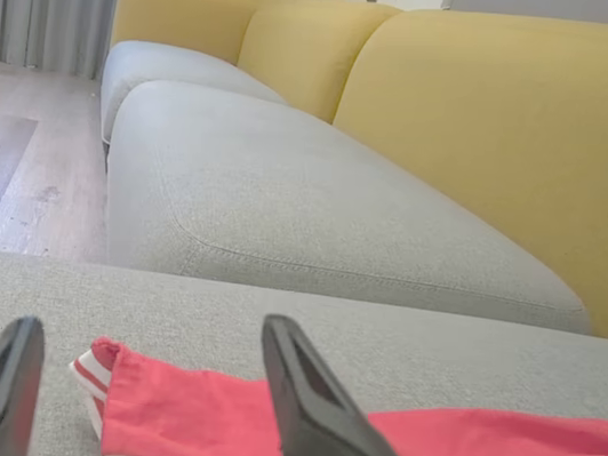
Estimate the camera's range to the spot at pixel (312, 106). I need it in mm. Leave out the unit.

1822

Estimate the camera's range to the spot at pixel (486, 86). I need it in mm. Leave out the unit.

1162

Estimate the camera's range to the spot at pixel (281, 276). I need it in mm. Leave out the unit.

599

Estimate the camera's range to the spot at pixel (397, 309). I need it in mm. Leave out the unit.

470

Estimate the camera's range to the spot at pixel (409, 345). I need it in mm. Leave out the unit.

394

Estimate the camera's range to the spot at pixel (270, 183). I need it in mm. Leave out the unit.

750

